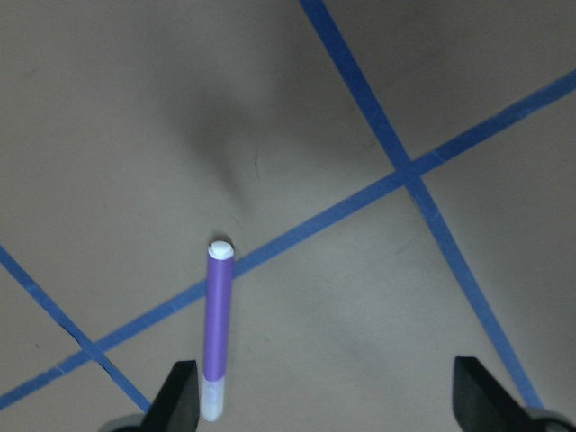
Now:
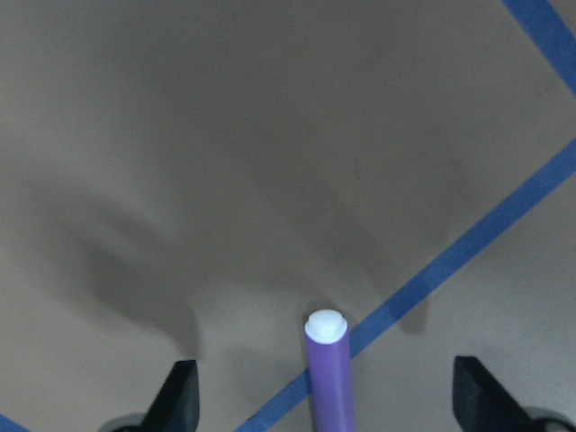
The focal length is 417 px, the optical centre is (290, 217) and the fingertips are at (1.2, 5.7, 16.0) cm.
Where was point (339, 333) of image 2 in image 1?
[227, 255]
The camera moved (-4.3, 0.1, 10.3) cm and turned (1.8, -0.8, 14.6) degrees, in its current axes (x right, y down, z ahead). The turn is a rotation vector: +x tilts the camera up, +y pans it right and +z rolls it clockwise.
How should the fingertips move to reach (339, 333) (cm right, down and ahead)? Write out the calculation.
In image 1: (227, 255)
Lens distortion: small
With the camera's turn undone = (227, 255) rotated by (-1.8, 0.8, -14.6) degrees = (246, 282)
Parallax in x = 246 - 339 = -93 px
Pixels from centre = 246 - 290 = -44 px
Depth = (focal length * move right - pixels from centre * move ahead) / parallax = (417 * (-4.3) - (-44) * 10.3) / (-93) = (-1793.1 - (-453.2)) / (-93) = -1339.9 / (-93) = 14.4 cm
Right of the camera = (x - centre x) * depth / focal length = (339 - 290) * 14.4 / 417 = 1.7 cm
Down from the camera = (y - centre y) * depth / focal length = (333 - 217) * 14.4 / 417 = 4.0 cm
Offset = (right, down, depth) - fingertips = (1.7, 4.0, 14.4) - (1.2, 5.7, 16.0) = (0.5, -1.7, -1.6) cm
Would the fingertips close on that exact spot? no
